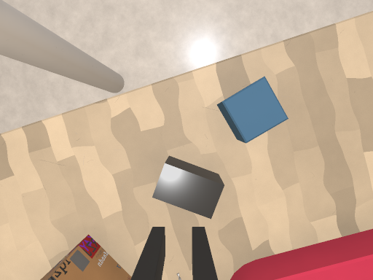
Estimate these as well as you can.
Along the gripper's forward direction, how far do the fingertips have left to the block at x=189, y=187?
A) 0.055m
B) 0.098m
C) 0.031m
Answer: B
